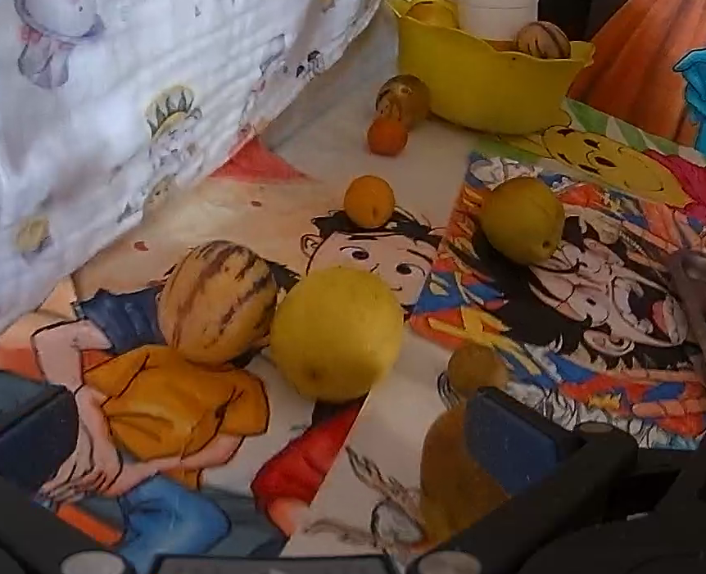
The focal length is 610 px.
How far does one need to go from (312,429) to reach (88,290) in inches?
5.11

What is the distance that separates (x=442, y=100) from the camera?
54.0 centimetres

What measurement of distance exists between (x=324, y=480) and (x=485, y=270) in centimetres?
19.4

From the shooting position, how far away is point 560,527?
0.236 ft

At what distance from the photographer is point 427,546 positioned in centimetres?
21.4

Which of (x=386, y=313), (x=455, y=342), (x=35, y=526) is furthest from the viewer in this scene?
(x=455, y=342)

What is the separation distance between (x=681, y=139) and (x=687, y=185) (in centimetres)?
35.5

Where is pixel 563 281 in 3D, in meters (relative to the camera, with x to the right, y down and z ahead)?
(0.140, -0.002, 0.386)

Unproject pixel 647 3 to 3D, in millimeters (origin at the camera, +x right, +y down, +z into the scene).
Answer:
(463, -414, 775)

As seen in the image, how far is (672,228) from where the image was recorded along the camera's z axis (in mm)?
465

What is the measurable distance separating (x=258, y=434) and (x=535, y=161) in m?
0.404

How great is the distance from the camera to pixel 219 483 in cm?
21.7

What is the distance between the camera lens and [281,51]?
1.041ft

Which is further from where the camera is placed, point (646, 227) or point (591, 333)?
point (646, 227)

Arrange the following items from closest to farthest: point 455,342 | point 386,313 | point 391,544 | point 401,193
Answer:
1. point 391,544
2. point 386,313
3. point 455,342
4. point 401,193

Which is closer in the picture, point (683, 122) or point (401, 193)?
point (401, 193)

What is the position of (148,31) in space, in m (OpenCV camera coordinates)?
(-0.073, -0.094, 0.200)

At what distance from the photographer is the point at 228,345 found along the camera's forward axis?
0.818ft

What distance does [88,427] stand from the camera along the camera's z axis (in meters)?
0.219

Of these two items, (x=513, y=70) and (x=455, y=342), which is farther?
(x=513, y=70)

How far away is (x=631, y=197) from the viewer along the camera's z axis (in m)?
0.485

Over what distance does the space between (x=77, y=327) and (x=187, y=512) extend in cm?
10.9

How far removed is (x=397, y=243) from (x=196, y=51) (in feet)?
0.623
